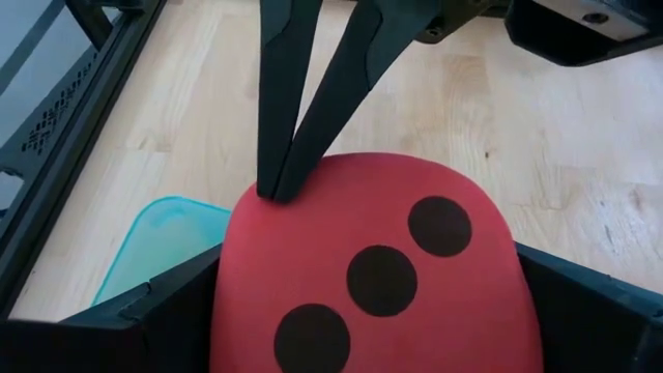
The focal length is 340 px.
Which one is closer to the lens, the spot at pixel (x=537, y=86) or the spot at pixel (x=571, y=353), in this image?
spot at pixel (x=571, y=353)

Is the spot at pixel (x=196, y=259) less than 20 cm from the camera?
yes

How much distance separates the camera from the spot at pixel (x=254, y=39)? Report lengths in cm. Just the number.
34.9

Checking: how far is the spot at pixel (x=571, y=353) from the spot at pixel (x=528, y=64)? Report lengths in cm. Just the number.
36.0

Find the distance between the spot at pixel (x=624, y=323) and the spot at pixel (x=196, y=259). Report lengths in cm. Just the number.
9.4

distance camera the spot at pixel (x=624, y=323)
Report lengths in cm. Just the number.
6.1

